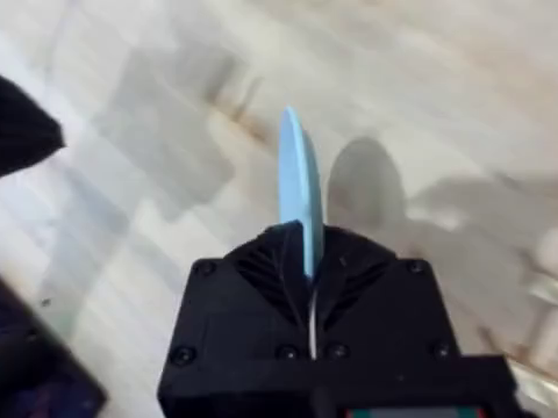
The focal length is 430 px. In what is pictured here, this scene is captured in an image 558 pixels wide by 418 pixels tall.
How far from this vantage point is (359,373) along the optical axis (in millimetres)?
103

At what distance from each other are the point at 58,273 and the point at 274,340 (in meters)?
0.407

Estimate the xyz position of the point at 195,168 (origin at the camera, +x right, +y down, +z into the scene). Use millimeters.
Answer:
(-77, -37, 400)

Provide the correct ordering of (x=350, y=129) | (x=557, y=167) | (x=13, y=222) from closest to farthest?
(x=557, y=167)
(x=350, y=129)
(x=13, y=222)

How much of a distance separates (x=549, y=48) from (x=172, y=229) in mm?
345

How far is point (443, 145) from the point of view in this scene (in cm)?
32.2

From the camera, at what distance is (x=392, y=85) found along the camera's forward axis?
0.334m

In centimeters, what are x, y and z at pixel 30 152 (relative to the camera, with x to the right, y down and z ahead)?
(-12.0, -2.7, 21.4)

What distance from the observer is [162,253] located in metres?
0.414

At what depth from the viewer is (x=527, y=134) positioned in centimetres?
30.0

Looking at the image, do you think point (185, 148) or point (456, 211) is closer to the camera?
point (456, 211)

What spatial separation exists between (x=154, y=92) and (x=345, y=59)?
0.615ft

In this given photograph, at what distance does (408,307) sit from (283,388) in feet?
0.166

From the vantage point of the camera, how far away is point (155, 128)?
41.5 cm

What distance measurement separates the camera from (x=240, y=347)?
0.118m

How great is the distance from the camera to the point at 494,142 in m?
0.308

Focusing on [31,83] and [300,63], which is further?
[31,83]
